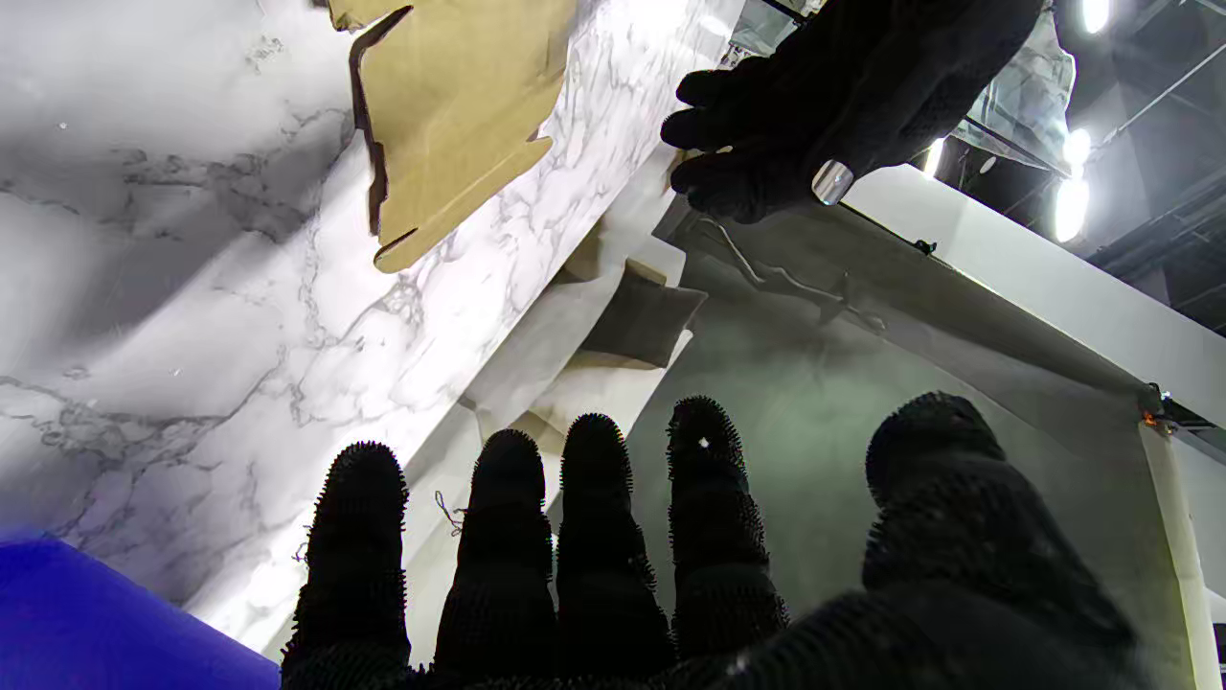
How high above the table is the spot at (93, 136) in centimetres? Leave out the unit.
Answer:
0.0
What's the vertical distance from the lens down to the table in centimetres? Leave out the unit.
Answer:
13.2
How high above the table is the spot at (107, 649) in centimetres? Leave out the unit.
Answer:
5.1
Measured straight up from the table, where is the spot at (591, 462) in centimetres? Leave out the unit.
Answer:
13.5
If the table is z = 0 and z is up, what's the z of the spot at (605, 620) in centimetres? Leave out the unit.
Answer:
15.1
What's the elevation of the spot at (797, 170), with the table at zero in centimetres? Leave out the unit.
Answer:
15.1
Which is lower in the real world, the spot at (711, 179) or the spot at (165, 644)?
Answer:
spot at (165, 644)
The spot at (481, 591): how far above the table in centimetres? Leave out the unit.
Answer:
12.9
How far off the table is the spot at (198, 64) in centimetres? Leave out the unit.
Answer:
0.0
